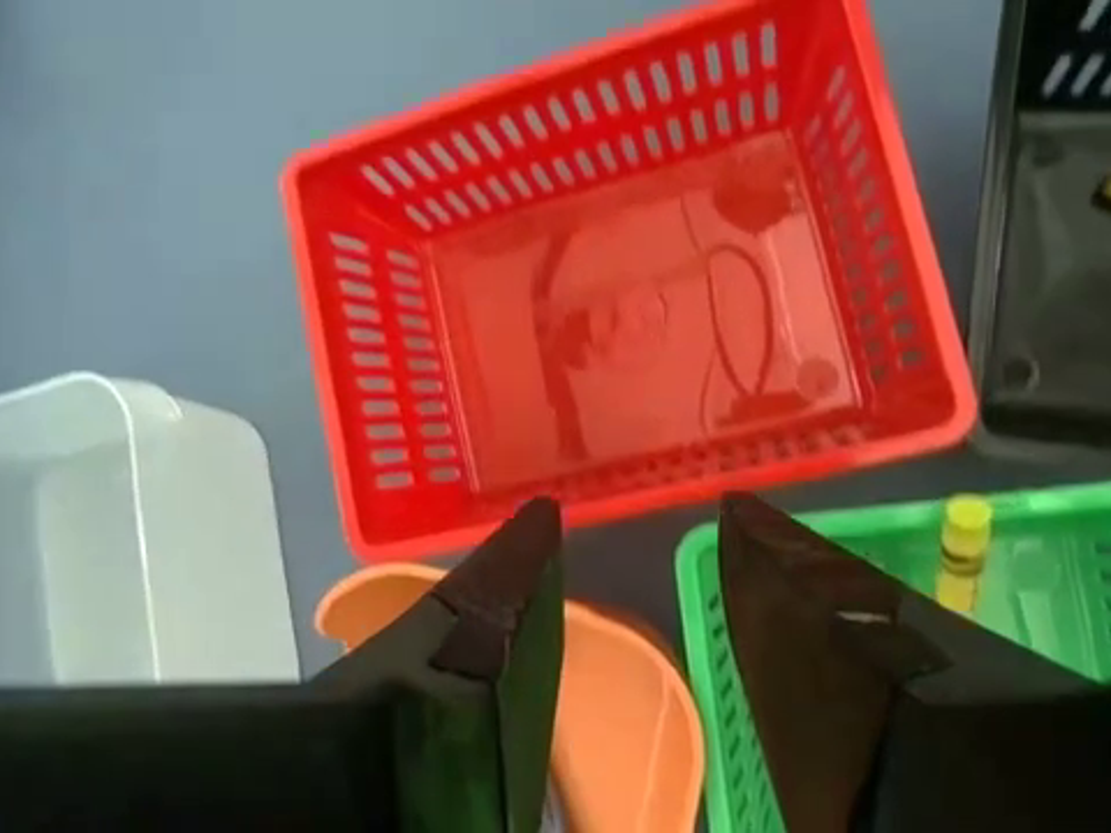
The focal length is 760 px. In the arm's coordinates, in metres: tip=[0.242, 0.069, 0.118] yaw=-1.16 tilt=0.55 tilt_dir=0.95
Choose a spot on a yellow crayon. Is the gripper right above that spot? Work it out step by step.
Yellow crayon: pixel (961, 549)
Spot straight below the gripper: (721, 515)
Error right in the image ~ 0.054 m
Error up in the image ~ -0.005 m
Image right, in the arm's axes = (cos(yaw), sin(yaw)) = (cos(-1.16), sin(-1.16)) = (0.399, -0.917)
Image up, in the arm's axes = (-sin(yaw), cos(yaw)) = (0.917, 0.399)
Move = error right * image right + error up * image up = 0.054 * (0.399, -0.917) + (-0.005) * (0.917, 0.399) = (0.017, -0.052) m
New position = tip + move = (0.242, 0.069) + (0.017, -0.052) = (0.259, 0.017) m
Length of the move = sqrt(0.017**2 + (-0.052)**2) = 0.055 m
Lined up (within 0.02 m)? 0.055 >= 0.02, so no
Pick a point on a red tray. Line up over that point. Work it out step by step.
Red tray: pixel (628, 304)
Spot straight below the gripper: (721, 515)
Error right in the image ~ -0.027 m
Error up in the image ~ 0.064 m
Image right, in the arm's axes = (cos(yaw), sin(yaw)) = (cos(-1.16), sin(-1.16)) = (0.399, -0.917)
Image up, in the arm's axes = (-sin(yaw), cos(yaw)) = (0.917, 0.399)
Move = error right * image right + error up * image up = -0.027 * (0.399, -0.917) + 0.064 * (0.917, 0.399) = (0.048, 0.050) m
New position = tip + move = (0.242, 0.069) + (0.048, 0.050) = (0.290, 0.119) m
Length of the move = sqrt(0.048**2 + 0.050**2) = 0.069 m
Lined up to begin with (within 0.02 m)? 0.069 >= 0.02, so no
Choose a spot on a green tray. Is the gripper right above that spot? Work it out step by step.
Green tray: pixel (1033, 605)
Spot straight below the gripper: (721, 515)
Error right in the image ~ 0.082 m
Error up in the image ~ -0.023 m
Image right, in the arm's axes = (cos(yaw), sin(yaw)) = (cos(-1.16), sin(-1.16)) = (0.399, -0.917)
Image up, in the arm's axes = (-sin(yaw), cos(yaw)) = (0.917, 0.399)
Move = error right * image right + error up * image up = 0.082 * (0.399, -0.917) + (-0.023) * (0.917, 0.399) = (0.012, -0.084) m
New position = tip + move = (0.242, 0.069) + (0.012, -0.084) = (0.254, -0.015) m
Length of the move = sqrt(0.012**2 + (-0.084)**2) = 0.085 m
Lined up (within 0.02 m)? 0.085 >= 0.02, so no
